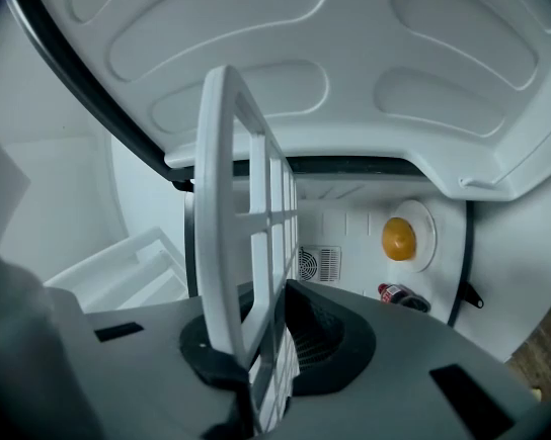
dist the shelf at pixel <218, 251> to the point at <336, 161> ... 115 mm
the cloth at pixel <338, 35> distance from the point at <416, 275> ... can't see any cloth
